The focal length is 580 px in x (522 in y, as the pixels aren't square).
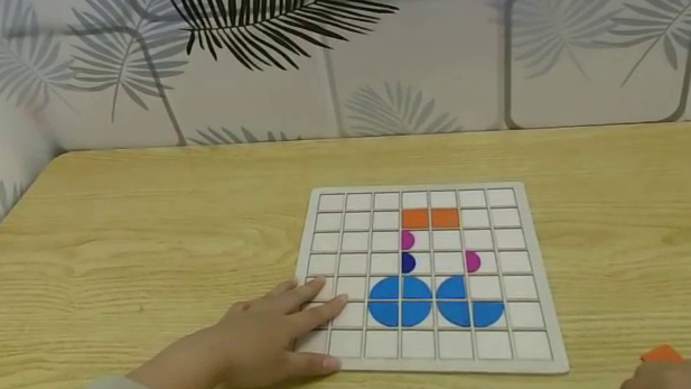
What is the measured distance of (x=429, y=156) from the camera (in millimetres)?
656

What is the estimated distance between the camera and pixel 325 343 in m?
0.49

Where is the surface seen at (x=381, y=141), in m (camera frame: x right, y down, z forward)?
(0.044, -0.070, 0.694)

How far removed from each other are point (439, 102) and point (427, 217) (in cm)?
16.4

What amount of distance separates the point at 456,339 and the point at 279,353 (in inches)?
5.54

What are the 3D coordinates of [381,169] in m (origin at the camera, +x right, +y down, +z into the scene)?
(0.041, -0.032, 0.650)

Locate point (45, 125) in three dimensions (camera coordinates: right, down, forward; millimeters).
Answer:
(-385, -97, 735)

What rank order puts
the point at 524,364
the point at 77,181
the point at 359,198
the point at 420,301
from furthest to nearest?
the point at 77,181 → the point at 359,198 → the point at 420,301 → the point at 524,364

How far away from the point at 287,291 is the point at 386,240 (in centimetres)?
11.0

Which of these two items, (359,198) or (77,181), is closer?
(359,198)

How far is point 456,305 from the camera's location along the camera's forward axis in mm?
506

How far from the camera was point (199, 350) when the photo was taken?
0.41 metres

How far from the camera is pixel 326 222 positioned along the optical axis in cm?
59.6

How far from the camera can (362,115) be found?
2.234 ft

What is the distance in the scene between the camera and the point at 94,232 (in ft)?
2.09

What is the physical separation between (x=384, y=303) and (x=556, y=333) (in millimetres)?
139

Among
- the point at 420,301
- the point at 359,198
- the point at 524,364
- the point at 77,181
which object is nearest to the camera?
the point at 524,364

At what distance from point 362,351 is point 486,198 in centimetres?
21.2

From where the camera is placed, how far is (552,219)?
22.07 inches

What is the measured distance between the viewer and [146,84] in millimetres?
668

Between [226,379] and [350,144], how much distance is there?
36.3 centimetres

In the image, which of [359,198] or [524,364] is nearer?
[524,364]
